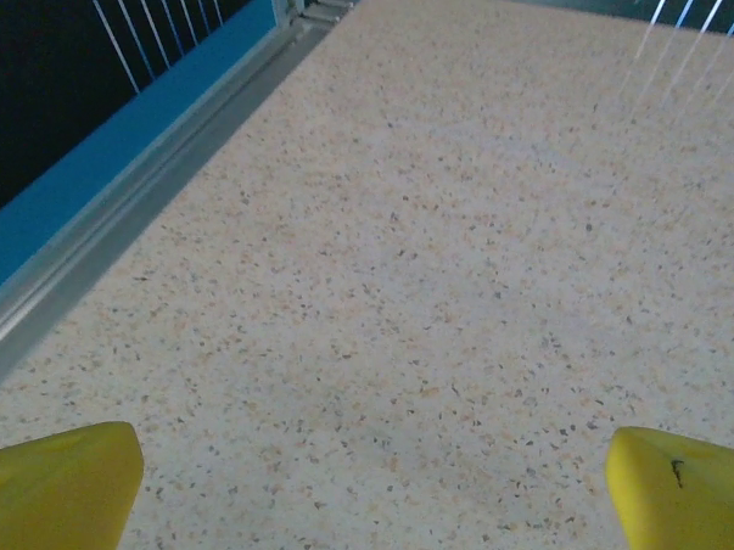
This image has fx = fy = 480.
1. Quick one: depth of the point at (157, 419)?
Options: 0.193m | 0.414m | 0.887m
0.193m
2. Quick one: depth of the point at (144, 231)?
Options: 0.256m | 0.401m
0.256m
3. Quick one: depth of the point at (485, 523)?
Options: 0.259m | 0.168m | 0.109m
0.168m
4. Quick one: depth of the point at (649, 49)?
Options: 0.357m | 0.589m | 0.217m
0.357m
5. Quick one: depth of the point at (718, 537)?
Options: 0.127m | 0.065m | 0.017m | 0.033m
0.065m
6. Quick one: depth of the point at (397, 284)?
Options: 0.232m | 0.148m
0.232m
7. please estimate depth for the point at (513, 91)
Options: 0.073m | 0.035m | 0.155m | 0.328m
0.328m
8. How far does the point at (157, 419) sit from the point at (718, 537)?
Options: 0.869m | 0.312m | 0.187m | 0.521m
0.187m
